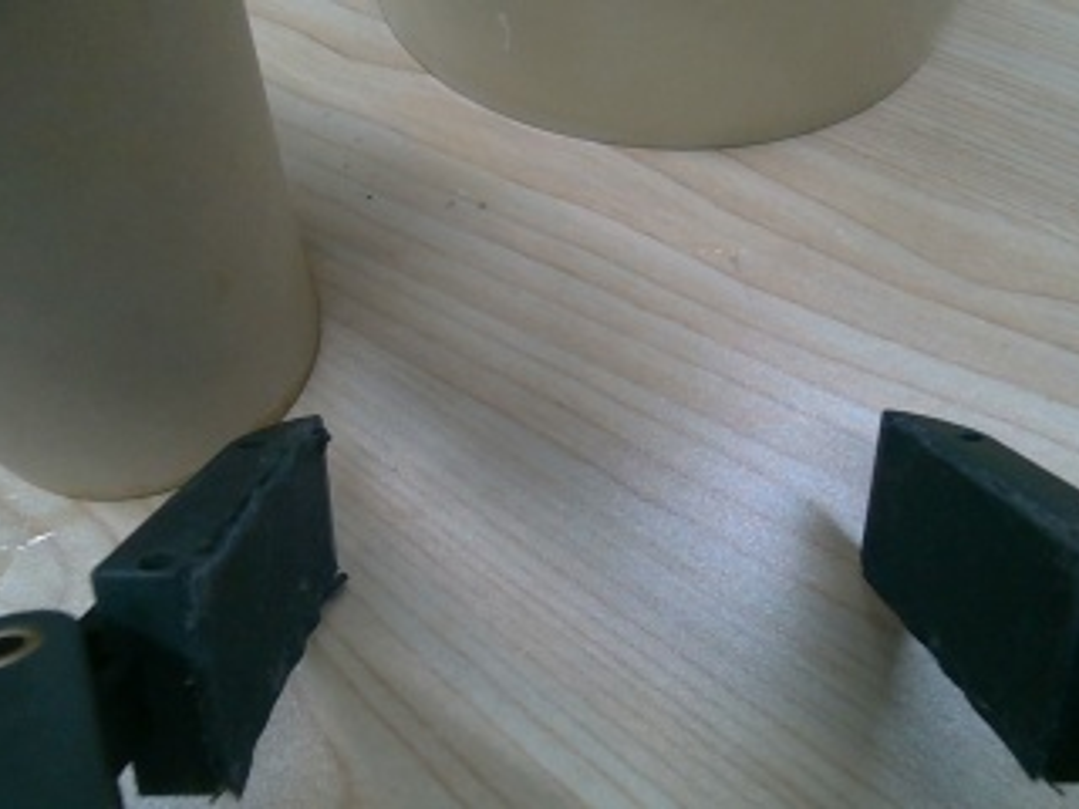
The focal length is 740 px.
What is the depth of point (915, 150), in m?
0.144
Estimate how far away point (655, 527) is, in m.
0.106
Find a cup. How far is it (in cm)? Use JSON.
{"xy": [679, 75], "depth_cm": 13.3}
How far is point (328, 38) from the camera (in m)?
0.161
